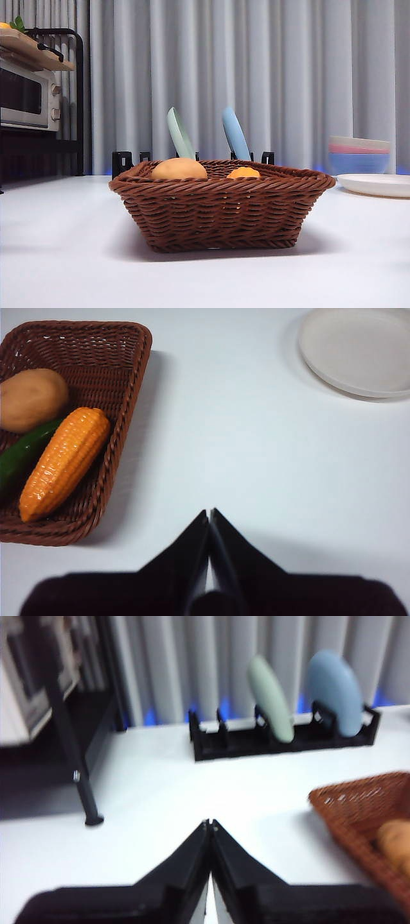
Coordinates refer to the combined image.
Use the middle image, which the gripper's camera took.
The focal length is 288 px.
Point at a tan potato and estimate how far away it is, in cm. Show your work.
Pixel: (31, 398)
Edge pixels: (34, 369), (34, 427)
Apparent size = 427 − 369 = 58 px
Real size ≈ 6.8 cm
Depth = focal length × real size / apparent size = 288 × 6.8 / 58 = 33.8 cm
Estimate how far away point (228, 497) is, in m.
0.325
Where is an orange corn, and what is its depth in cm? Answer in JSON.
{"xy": [63, 462], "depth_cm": 28.4}
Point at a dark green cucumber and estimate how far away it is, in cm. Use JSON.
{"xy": [23, 453], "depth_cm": 30.3}
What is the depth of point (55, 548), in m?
0.304
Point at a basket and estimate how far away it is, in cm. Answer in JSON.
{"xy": [128, 405], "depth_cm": 31.1}
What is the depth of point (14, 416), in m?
0.314
